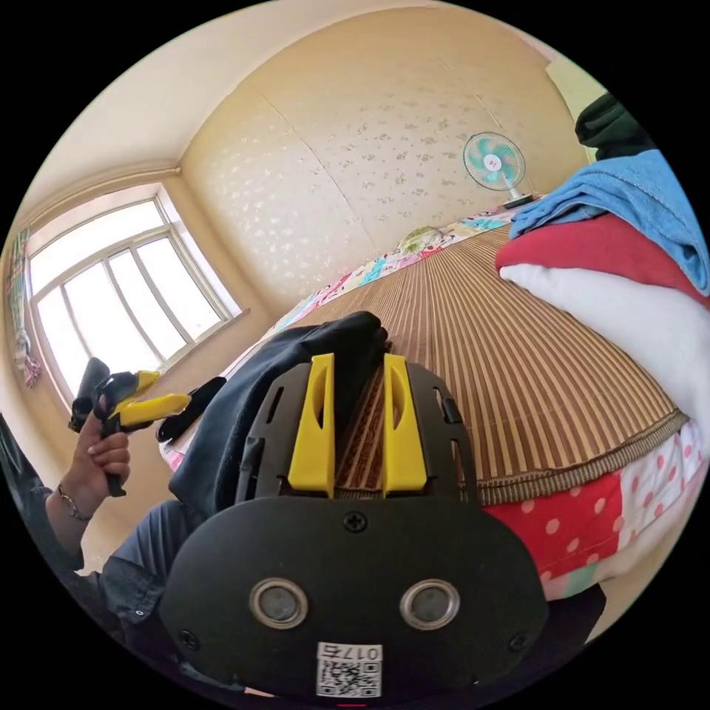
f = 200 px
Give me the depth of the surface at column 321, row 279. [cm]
That's 176.7 cm.
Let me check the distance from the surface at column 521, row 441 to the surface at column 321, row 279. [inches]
Approximately 74.4 in.
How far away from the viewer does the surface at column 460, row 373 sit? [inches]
About 7.3 in from the camera.
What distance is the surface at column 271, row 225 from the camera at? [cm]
155.5 cm from the camera.
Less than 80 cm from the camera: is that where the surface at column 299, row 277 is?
no
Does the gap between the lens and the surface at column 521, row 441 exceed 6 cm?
yes
